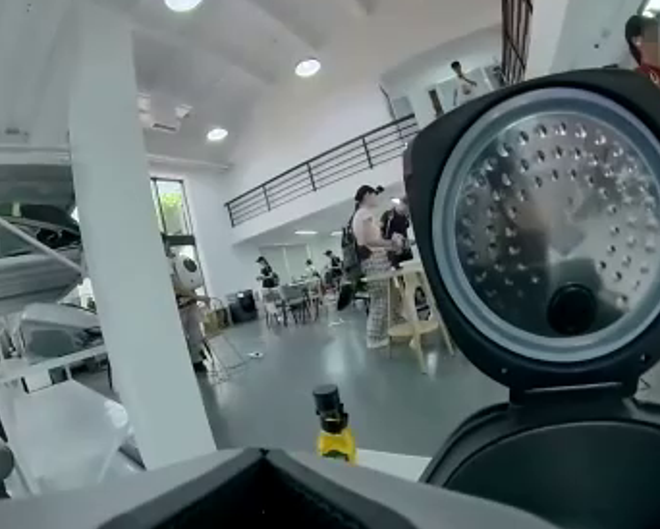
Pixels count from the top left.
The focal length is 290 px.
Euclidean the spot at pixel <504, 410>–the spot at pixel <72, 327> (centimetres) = 131.7
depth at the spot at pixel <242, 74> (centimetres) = 547.6
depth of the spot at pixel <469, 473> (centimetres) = 19.0
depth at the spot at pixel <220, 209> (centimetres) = 685.2
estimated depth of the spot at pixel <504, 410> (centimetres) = 25.5
